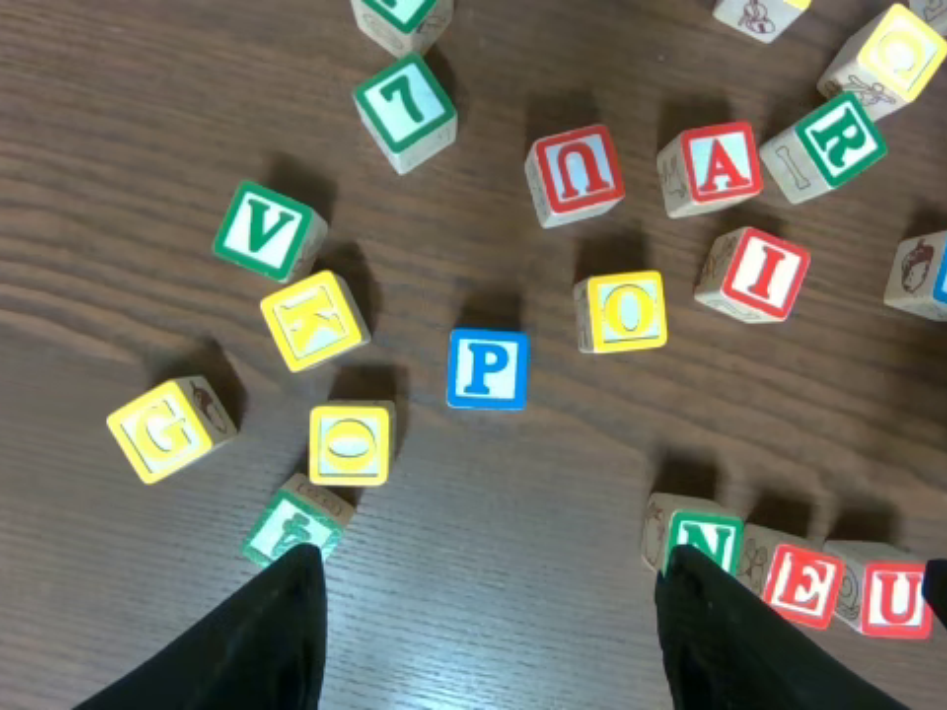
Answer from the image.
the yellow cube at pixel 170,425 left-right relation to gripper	Left.
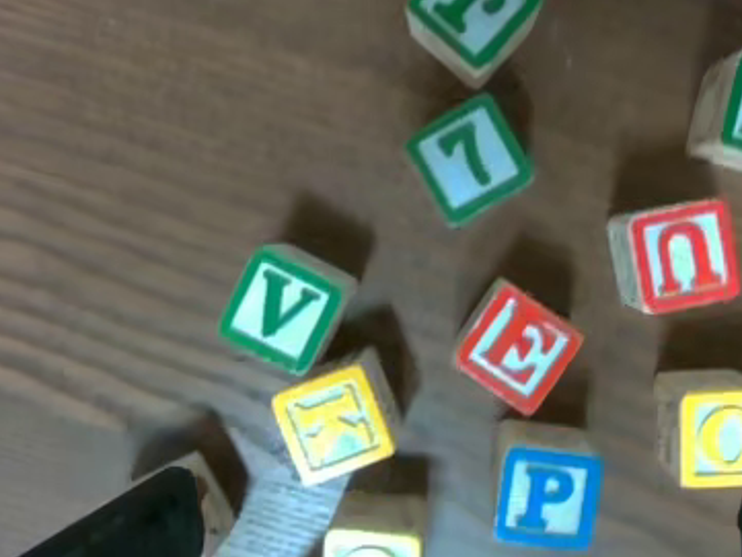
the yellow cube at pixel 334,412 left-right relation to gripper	Left.
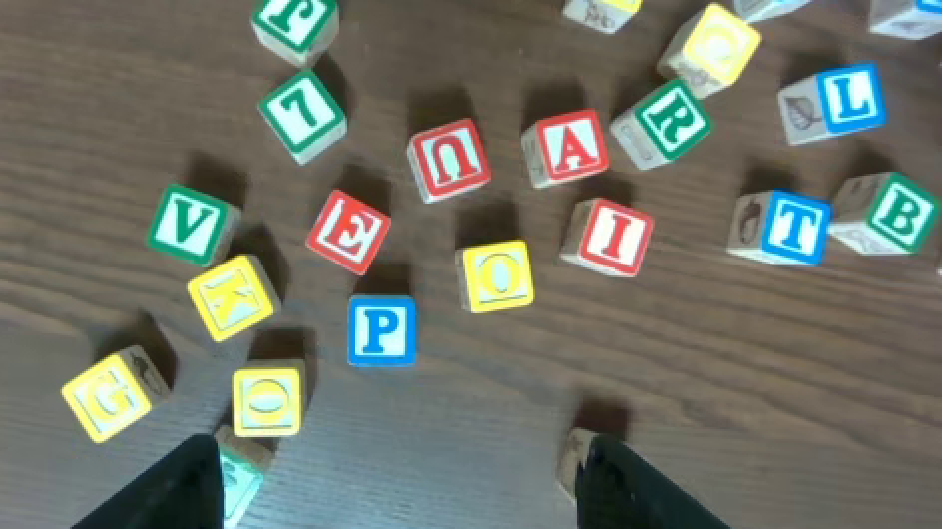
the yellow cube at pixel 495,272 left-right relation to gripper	Right.
